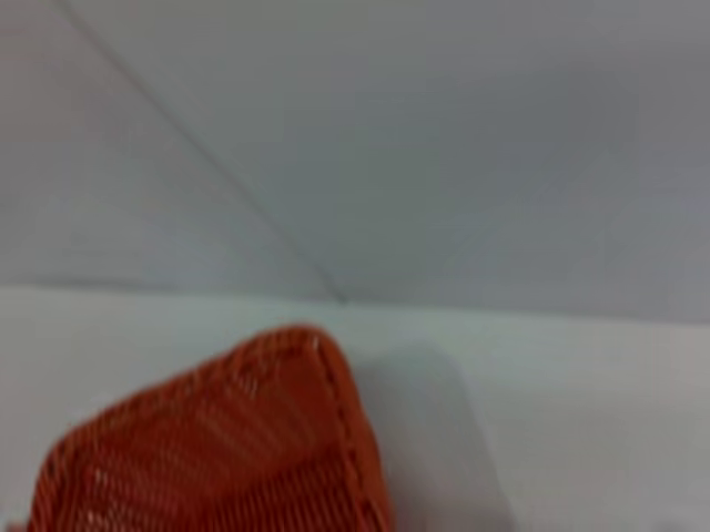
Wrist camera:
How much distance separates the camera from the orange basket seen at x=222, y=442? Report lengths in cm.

40.4

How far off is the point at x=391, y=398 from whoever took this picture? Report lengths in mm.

433

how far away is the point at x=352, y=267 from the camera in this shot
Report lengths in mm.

438

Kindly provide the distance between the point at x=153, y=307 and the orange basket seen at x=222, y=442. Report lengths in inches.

9.4

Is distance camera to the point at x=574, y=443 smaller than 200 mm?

nope

